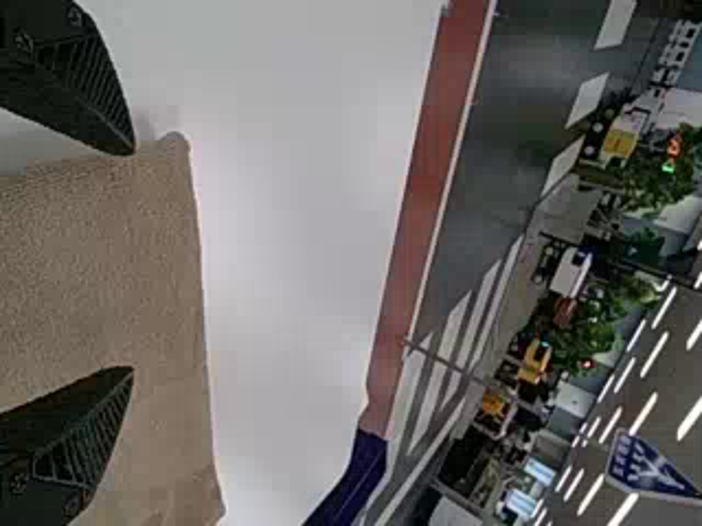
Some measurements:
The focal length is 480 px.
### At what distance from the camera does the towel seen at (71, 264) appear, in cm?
24.9 centimetres from the camera.

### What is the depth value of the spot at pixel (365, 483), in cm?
228.9 centimetres, roughly.

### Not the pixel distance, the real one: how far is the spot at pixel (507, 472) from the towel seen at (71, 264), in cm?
approx 966.8 centimetres

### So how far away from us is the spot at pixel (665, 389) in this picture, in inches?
Roughly 287.7 inches.

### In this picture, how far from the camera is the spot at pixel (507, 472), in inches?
Roughly 341.4 inches from the viewpoint.

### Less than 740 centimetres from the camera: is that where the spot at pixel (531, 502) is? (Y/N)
N

